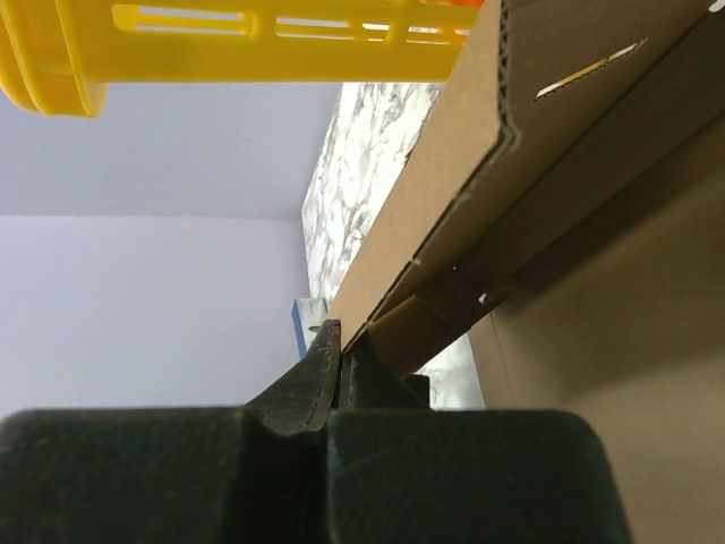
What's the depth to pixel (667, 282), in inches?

7.2 in

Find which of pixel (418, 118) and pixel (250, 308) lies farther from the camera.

pixel (250, 308)

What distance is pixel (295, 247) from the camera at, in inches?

35.6 in

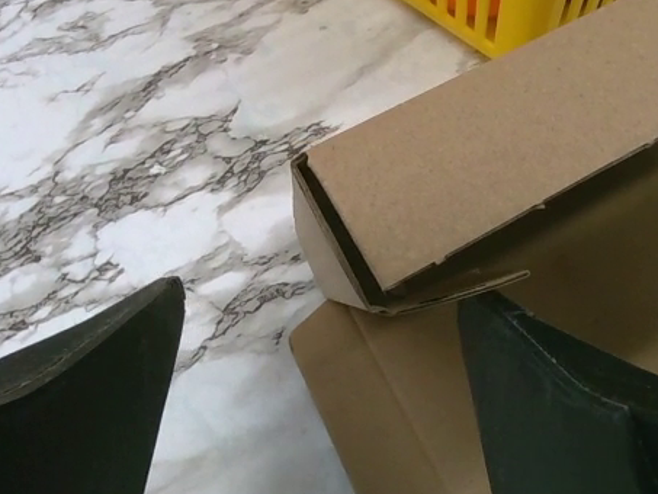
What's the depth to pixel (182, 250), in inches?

10.1 in

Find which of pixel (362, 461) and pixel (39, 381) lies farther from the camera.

pixel (362, 461)

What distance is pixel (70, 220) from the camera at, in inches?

10.7 in

